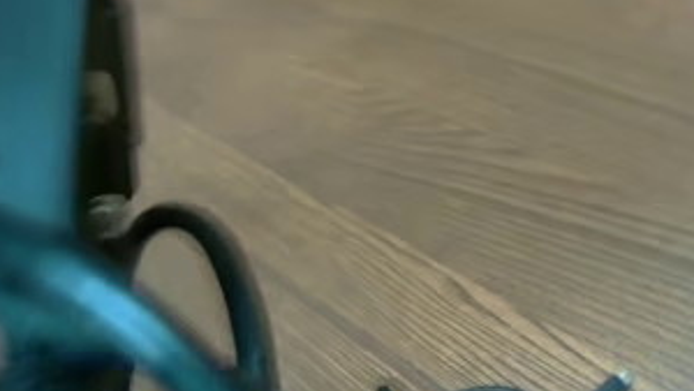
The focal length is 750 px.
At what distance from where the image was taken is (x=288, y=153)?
2.210ft

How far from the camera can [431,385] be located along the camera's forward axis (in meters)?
0.465

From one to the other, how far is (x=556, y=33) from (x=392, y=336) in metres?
0.335

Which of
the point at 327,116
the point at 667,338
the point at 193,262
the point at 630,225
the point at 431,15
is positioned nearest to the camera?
the point at 667,338

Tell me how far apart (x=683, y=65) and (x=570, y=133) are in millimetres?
114

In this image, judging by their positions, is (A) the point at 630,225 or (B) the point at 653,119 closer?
(A) the point at 630,225

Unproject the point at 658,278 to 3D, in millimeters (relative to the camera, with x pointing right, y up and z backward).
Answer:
(200, -53, -461)

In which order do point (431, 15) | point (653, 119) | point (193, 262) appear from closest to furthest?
point (653, 119)
point (193, 262)
point (431, 15)

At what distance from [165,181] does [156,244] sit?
3.02 inches

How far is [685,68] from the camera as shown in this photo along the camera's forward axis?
58.6 cm

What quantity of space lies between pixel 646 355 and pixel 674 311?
0.036m

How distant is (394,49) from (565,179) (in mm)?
252

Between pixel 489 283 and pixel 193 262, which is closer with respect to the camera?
pixel 489 283

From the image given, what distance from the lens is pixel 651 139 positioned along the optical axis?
0.545 meters

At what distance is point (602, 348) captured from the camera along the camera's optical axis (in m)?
0.441

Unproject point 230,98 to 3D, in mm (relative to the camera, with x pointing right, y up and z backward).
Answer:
(-111, 94, -762)

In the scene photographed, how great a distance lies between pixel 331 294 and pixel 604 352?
0.651 ft

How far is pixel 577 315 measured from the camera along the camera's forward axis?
1.518ft

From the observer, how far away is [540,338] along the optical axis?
461 mm

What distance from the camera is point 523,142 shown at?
0.588 meters

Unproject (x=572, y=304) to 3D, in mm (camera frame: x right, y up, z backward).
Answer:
(147, -70, -471)

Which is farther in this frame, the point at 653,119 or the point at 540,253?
the point at 653,119

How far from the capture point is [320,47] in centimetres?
77.4
